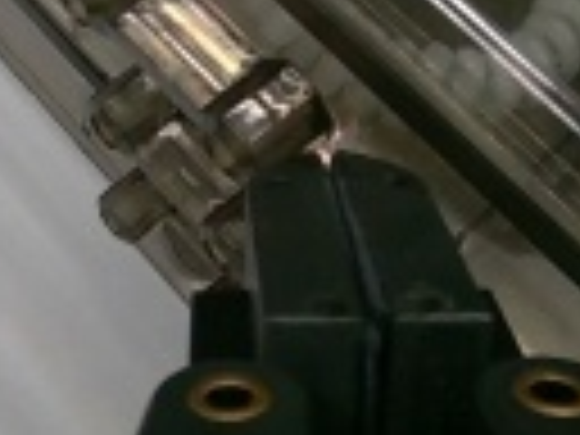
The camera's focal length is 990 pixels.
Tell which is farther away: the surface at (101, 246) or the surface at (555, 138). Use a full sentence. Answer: Given the surface at (101, 246) and the surface at (555, 138), the farther one from the lens is the surface at (101, 246).
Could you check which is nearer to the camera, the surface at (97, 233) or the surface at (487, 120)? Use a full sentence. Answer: From the camera's viewpoint, the closer of the surface at (97, 233) and the surface at (487, 120) is the surface at (487, 120).
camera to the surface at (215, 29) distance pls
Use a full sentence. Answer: The camera is separated from the surface at (215, 29) by 0.105 meters.
